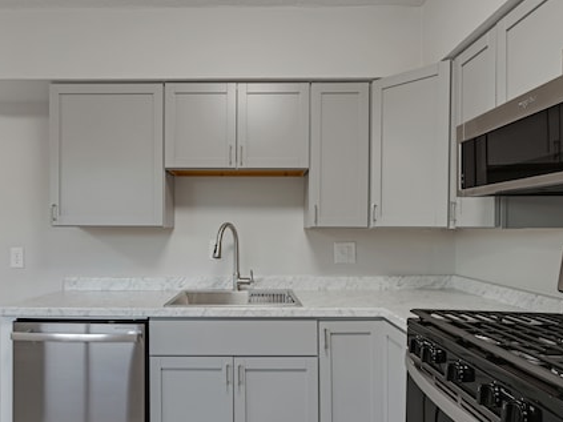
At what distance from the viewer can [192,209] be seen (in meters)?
2.88

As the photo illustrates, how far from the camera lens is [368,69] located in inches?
102

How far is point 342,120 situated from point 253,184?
632 mm

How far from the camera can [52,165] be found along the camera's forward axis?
249cm

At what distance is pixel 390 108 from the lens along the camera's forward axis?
2.53 m

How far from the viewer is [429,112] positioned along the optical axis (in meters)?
2.41

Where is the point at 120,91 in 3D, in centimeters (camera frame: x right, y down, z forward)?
(-81, -60, 252)

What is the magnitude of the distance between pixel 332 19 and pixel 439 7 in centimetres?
50

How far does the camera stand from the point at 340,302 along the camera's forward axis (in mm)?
2366

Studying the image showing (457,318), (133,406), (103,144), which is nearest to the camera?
(457,318)

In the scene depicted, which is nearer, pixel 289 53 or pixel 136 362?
pixel 136 362

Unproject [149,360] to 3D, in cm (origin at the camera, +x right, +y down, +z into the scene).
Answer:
(-58, 65, 215)

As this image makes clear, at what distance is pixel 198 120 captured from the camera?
8.37 feet

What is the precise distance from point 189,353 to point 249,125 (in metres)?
1.15

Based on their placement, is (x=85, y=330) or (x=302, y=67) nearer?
(x=85, y=330)

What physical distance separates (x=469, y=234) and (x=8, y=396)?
241cm

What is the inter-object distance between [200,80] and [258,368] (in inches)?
55.9

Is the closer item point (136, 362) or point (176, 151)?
point (136, 362)

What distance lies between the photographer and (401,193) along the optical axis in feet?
8.10

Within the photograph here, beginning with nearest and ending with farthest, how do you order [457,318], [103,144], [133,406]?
1. [457,318]
2. [133,406]
3. [103,144]

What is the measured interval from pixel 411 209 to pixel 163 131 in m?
1.27

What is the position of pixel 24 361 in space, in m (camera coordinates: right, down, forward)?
(-1.12, 0.65, 2.10)

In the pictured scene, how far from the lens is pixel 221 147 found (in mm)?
2552
